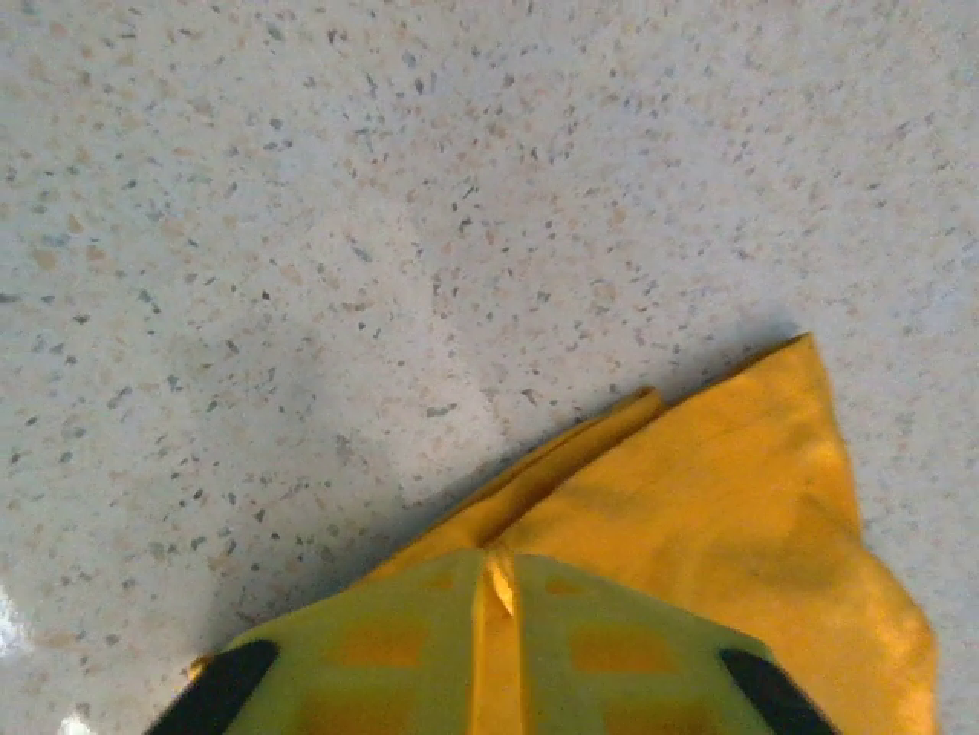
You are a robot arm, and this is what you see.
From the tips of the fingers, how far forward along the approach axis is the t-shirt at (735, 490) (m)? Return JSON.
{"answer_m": 0.064}
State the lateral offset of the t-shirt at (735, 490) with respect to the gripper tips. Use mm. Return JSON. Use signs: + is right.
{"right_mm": 65}
